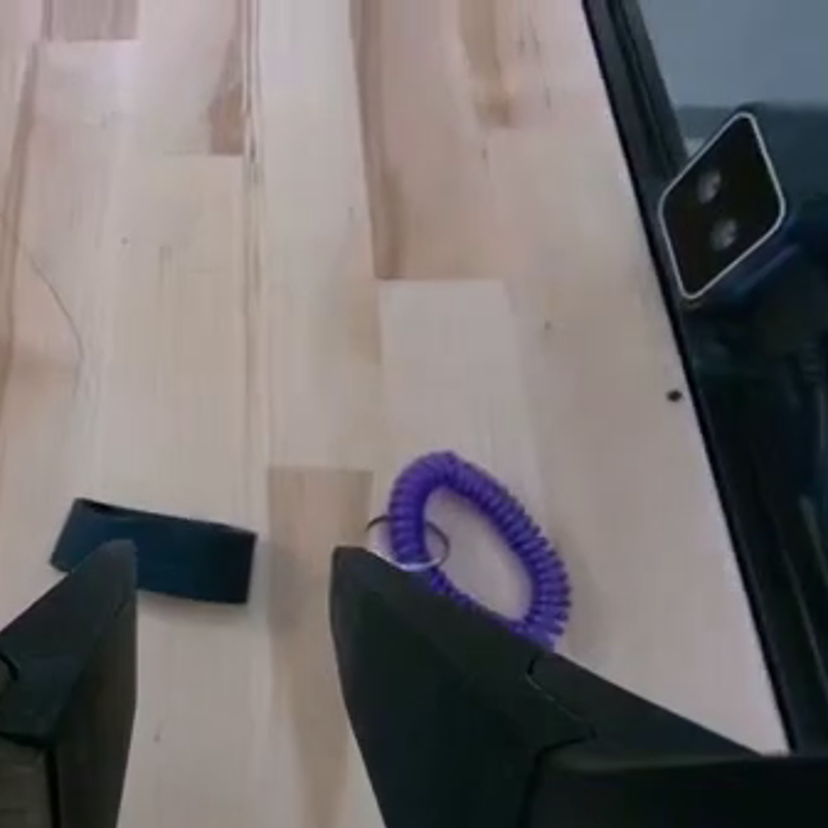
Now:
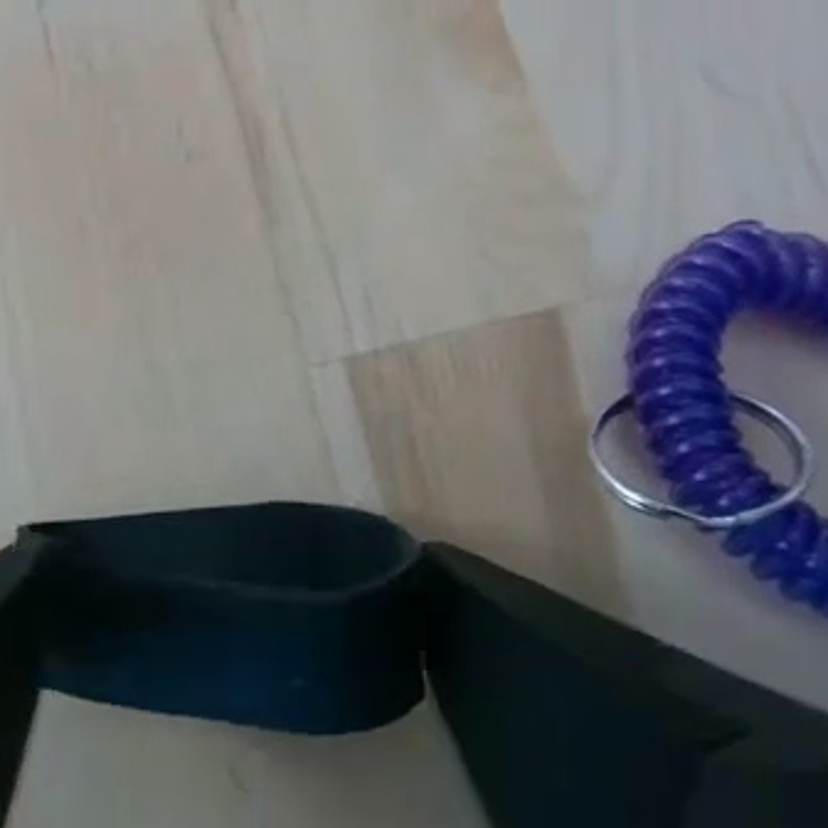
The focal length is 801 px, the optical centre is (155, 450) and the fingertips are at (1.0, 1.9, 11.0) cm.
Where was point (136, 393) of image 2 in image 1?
[163, 455]
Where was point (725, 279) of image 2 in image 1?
[435, 471]
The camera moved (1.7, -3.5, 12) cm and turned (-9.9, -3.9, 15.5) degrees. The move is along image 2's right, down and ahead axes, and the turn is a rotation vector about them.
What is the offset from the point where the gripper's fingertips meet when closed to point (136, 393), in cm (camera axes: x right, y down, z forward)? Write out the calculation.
Match in image 1: (163, 455)
Lens distortion: small
With the camera's turn undone = (163, 455) rotated by (9.9, 3.9, -15.5) degrees = (200, 307)
Disparity in y = 307 - 393 = -86 px
Pixels from centre = 307 - 450 = -143 px
Depth = (focal length · move down - pixels from centre · move ahead) / disparity = (801 · (-3.5) - (-143) · 12) / (-86) = (-2803.5 - (-1716)) / (-86) = -1087.5 / (-86) = 12.6 cm
Right of the camera = (x - centre x) · depth / focal length = (136 - 155) · 12.6 / 801 = -0.3 cm
Down from the camera = (y - centre y) · depth / focal length = (393 - 450) · 12.6 / 801 = -0.9 cm
Offset = (right, down, depth) - fingertips = (-0.3, -0.9, 12.6) - (1.0, 1.9, 11.0) = (-1.3, -2.8, 1.6) cm
Would closing now pinch that exact spot? no
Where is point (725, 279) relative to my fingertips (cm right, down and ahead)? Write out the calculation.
Match in image 1: (435, 471)
Lens distortion: small
With the camera's turn undone = (435, 471) rotated by (9.9, 3.9, -15.5) degrees = (479, 245)
Disparity in x = 479 - 725 = -246 px
Pixels from centre = 479 - 155 = 324 px
Depth = (focal length · move right - pixels from centre · move ahead) / disparity = (801 · 1.7 - 324 · 12) / (-246) = (1361.7 - 3888) / (-246) = -2526.3 / (-246) = 10.3 cm
Right of the camera = (x - centre x) · depth / focal length = (725 - 155) · 10.3 / 801 = 7.3 cm
Down from the camera = (y - centre y) · depth / focal length = (279 - 450) · 10.3 / 801 = -2.2 cm
Offset = (right, down, depth) - fingertips = (7.3, -2.2, 10.3) - (1.0, 1.9, 11.0) = (6.3, -4.1, -0.7) cm
Would closing now pinch that exact spot? no
